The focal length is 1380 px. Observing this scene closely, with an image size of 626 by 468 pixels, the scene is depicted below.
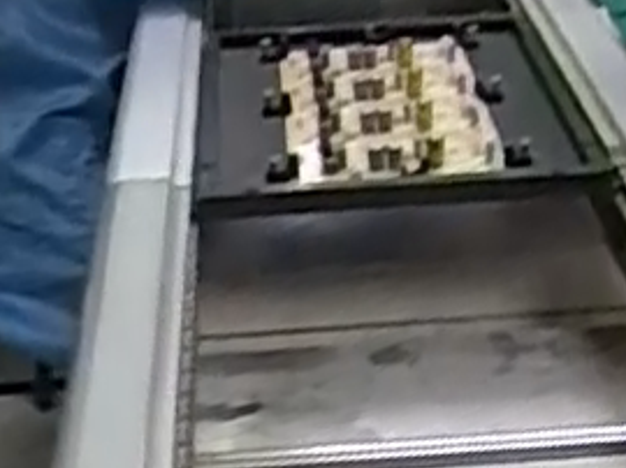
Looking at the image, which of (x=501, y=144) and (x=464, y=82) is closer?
(x=501, y=144)

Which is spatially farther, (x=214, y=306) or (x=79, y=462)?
(x=214, y=306)

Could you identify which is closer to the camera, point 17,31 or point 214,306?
point 214,306

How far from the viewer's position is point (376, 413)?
769mm

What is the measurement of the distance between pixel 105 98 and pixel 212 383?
443mm

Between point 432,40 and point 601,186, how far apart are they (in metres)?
0.243

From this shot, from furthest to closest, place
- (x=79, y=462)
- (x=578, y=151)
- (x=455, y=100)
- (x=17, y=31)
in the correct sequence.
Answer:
(x=17, y=31) > (x=455, y=100) > (x=578, y=151) > (x=79, y=462)

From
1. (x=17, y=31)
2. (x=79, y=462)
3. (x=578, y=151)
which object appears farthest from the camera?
(x=17, y=31)

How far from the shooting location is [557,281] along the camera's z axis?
93.4 centimetres

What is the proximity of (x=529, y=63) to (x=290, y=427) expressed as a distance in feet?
1.027

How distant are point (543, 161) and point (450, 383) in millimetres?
137

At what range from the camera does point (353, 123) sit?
85.9 centimetres

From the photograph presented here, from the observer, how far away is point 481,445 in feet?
2.204

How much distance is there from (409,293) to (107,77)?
1.157ft

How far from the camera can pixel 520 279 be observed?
36.82 inches

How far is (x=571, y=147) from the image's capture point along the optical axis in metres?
0.788

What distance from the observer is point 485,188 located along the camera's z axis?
75.9 cm

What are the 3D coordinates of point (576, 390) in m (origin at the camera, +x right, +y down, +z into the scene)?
(0.148, 0.088, 0.772)

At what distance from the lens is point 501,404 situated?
77.0 cm

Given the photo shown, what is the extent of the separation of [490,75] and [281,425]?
287mm

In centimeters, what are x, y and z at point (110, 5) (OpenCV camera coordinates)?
(-15.9, -17.8, 109.7)

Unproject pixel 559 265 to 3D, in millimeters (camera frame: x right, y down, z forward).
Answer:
(167, 21, 933)

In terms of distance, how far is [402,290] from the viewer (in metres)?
0.933
